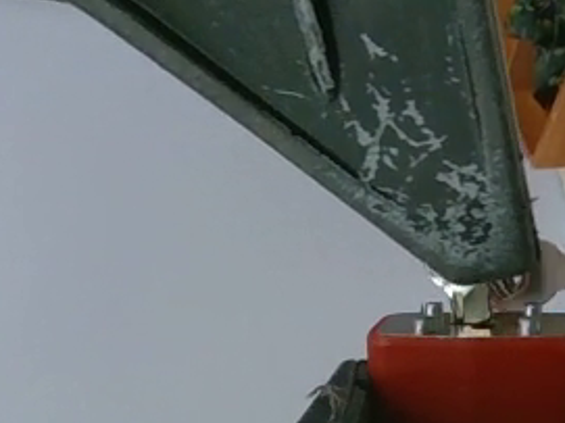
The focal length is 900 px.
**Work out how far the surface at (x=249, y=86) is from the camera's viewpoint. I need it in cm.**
~13.0 cm

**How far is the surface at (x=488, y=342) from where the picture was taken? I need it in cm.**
~12.6 cm

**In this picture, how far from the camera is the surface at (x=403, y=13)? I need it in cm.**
~12.1 cm

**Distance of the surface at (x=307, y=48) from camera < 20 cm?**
yep

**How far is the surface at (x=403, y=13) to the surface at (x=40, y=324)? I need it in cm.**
~64.0 cm

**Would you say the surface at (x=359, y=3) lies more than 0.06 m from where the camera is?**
yep

